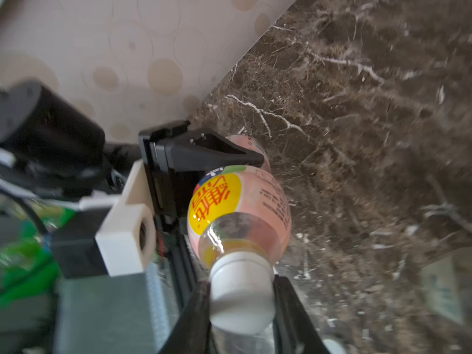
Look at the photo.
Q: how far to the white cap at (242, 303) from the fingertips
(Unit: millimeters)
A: About 11 millimetres
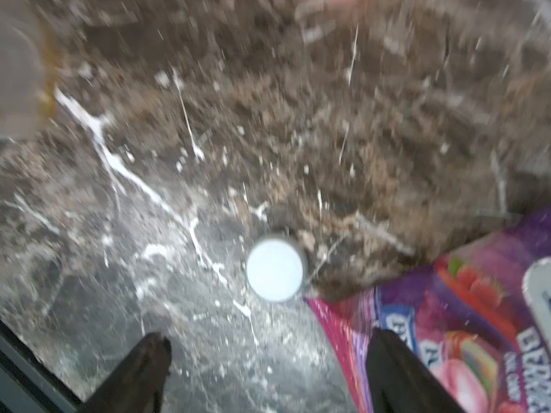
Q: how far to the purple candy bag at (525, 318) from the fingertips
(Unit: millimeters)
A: About 140 millimetres
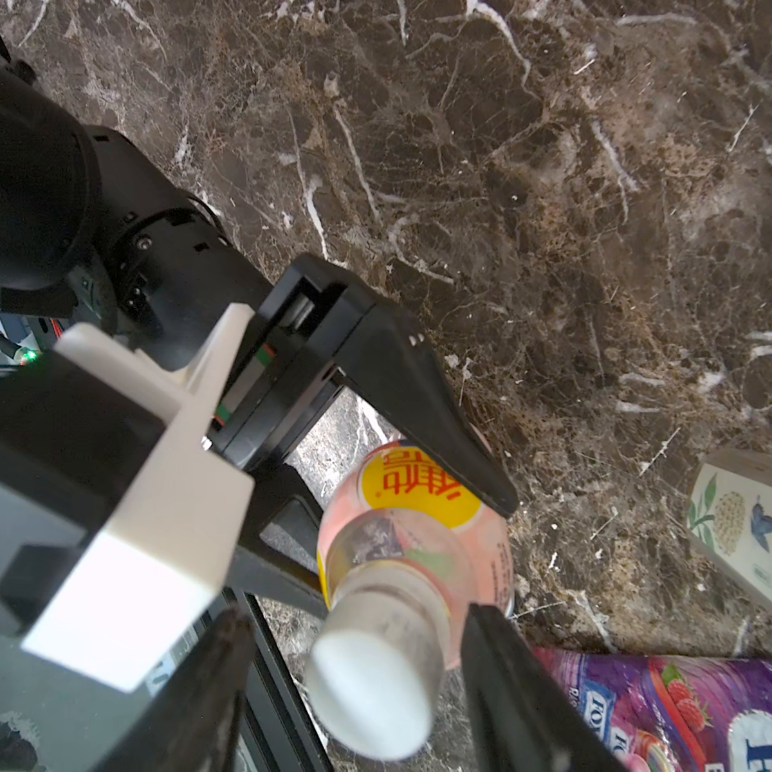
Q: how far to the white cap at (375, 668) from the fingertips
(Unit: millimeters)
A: About 11 millimetres
